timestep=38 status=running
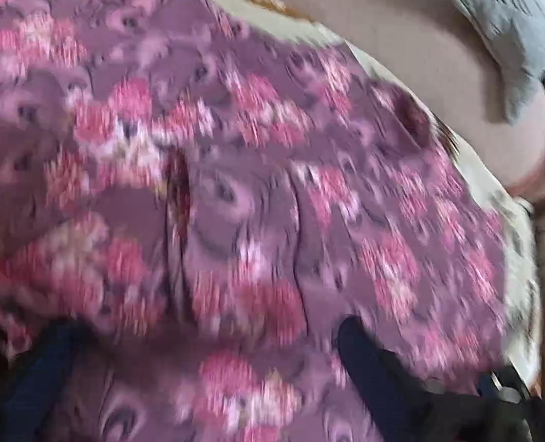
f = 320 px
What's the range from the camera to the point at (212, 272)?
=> About 128mm
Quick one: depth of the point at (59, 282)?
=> About 92mm
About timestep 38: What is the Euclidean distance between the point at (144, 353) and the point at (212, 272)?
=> About 44mm
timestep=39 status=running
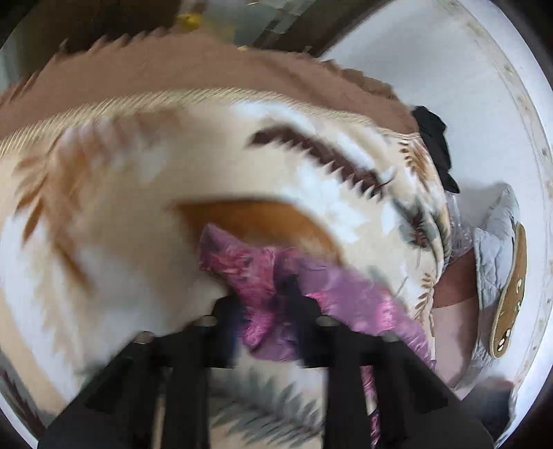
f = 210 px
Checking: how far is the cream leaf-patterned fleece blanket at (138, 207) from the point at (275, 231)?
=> About 85mm
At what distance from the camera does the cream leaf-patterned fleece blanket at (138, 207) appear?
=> About 94mm
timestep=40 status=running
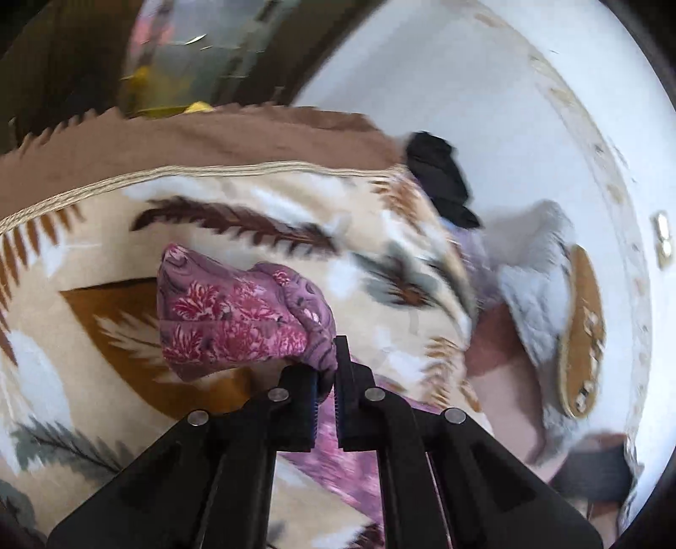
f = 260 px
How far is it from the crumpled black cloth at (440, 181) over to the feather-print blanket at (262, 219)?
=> About 454mm
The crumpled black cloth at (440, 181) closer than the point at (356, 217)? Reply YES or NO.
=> NO
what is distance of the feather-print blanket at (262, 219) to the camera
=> About 249mm
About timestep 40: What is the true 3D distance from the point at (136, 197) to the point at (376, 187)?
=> About 334mm
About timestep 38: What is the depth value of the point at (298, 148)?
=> About 182mm
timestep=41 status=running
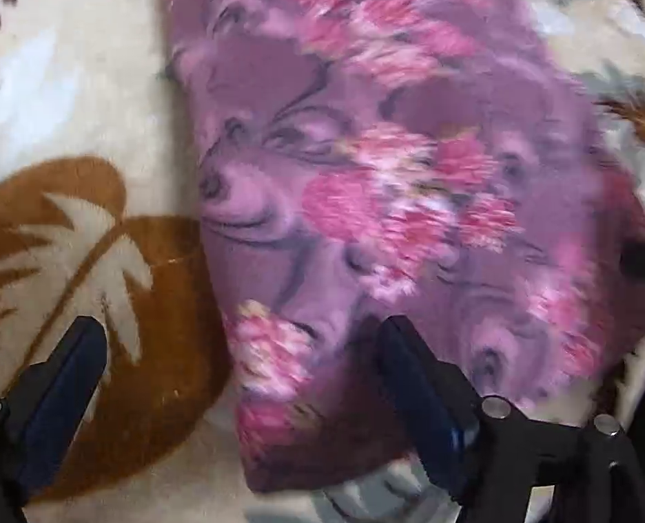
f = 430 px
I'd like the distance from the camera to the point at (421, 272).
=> About 118mm
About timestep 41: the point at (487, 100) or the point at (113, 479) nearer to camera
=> The point at (113, 479)
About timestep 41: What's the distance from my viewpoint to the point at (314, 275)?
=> About 107mm
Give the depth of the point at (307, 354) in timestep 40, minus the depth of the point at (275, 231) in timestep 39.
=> -45mm
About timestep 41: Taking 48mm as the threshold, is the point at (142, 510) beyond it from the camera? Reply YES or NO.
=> YES
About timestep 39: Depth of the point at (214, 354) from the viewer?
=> About 68mm
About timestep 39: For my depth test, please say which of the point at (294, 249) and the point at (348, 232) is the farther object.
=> The point at (348, 232)
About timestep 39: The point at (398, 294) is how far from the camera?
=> About 224mm
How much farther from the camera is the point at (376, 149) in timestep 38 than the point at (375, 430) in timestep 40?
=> 150mm
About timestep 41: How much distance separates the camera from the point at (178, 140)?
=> About 142mm
